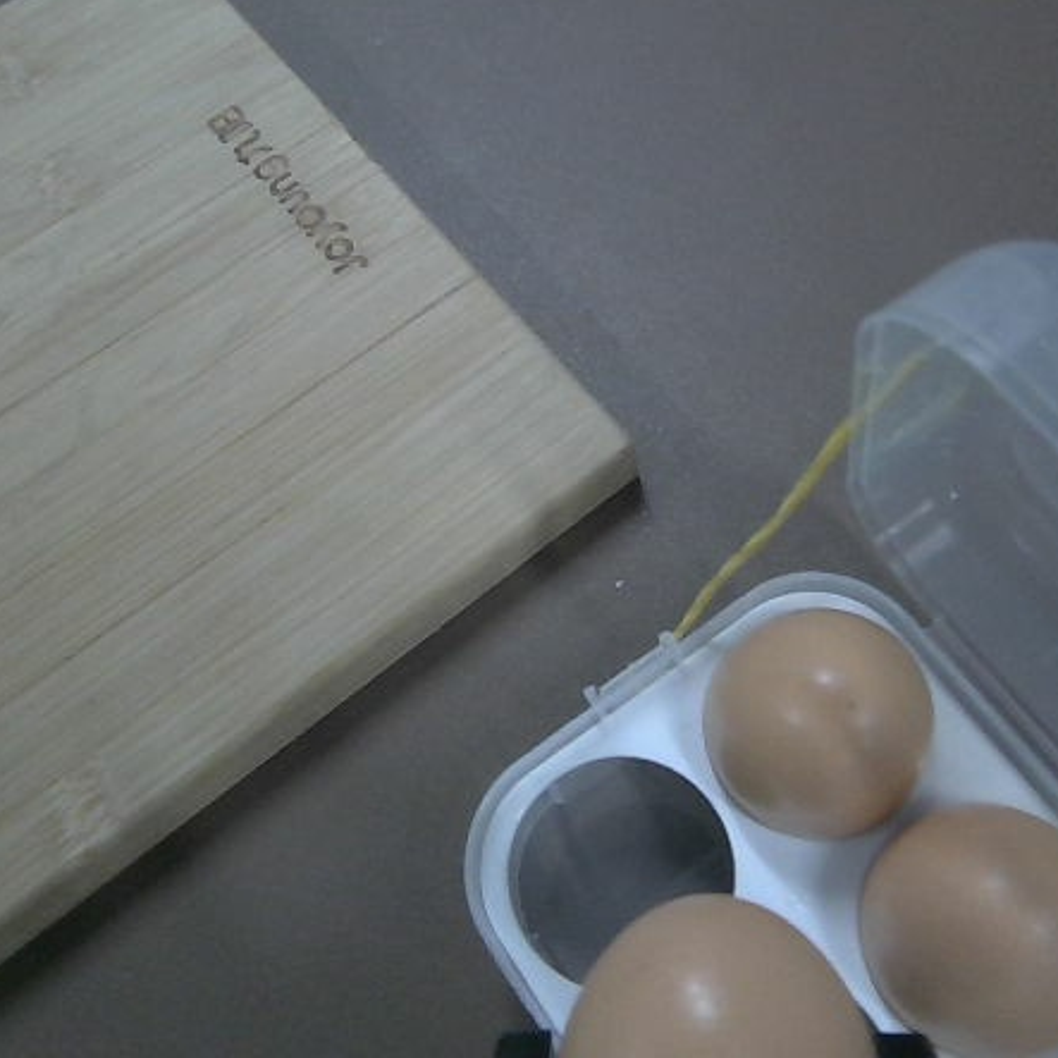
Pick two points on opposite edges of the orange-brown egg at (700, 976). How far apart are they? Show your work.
Actual span ≈ 3.2 cm
Edges: (588, 976), (839, 976)
Apparent span = 839 - 588 = 251 px
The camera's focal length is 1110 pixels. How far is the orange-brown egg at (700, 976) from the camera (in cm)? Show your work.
Distance = focal length × actual span / apparent span = 1110 × 3.2 / 251 = 14.2 cm
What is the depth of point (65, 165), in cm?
30.7
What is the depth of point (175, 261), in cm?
29.1
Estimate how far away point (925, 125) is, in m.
0.316
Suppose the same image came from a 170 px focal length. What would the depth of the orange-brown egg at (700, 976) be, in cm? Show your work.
Distance = focal length × actual span / apparent span = 170 × 3.2 / 251 = 2.2 cm
